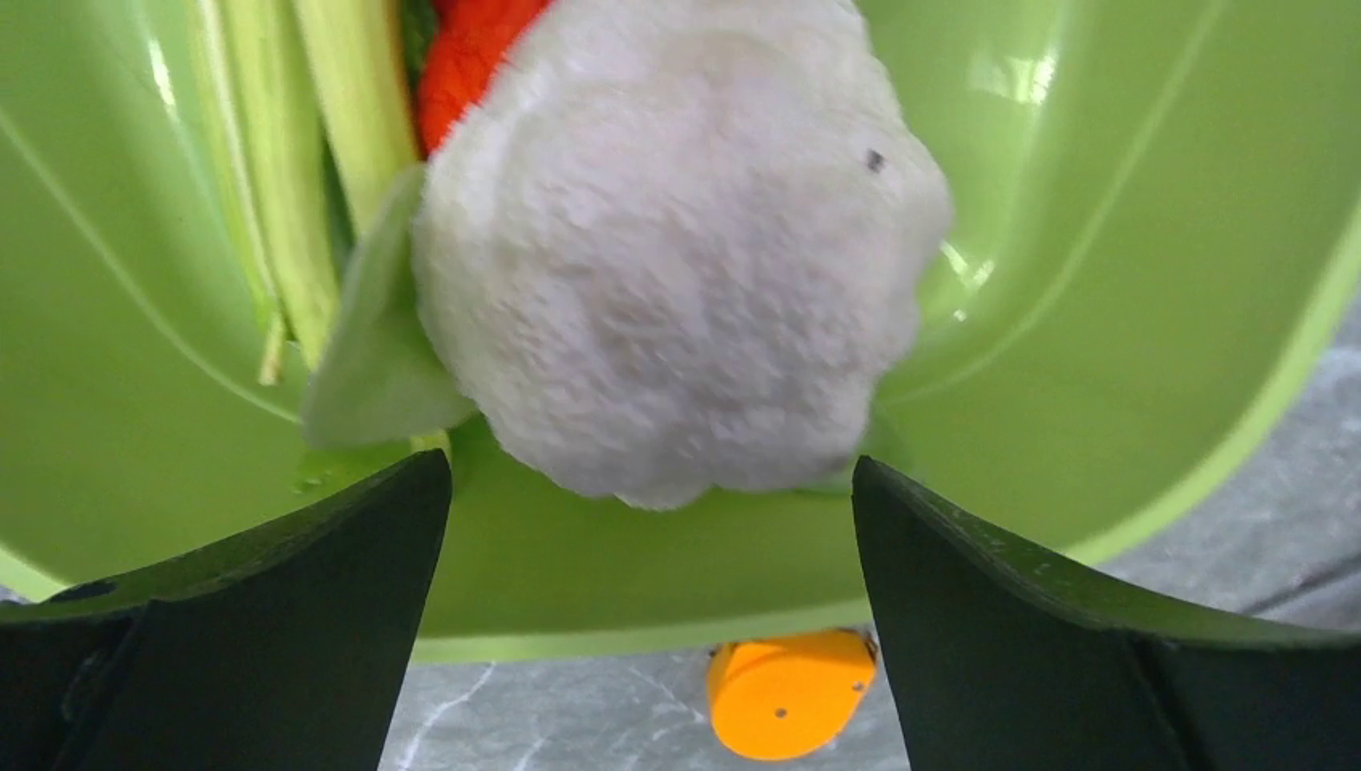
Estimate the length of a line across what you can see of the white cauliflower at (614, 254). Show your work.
True size ≈ 10.3 cm
Edge pixels: (413, 254), (934, 254)
Size in pixels = 934 - 413 = 521 px
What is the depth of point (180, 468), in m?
0.155
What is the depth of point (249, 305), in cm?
17.2
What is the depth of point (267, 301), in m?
0.165
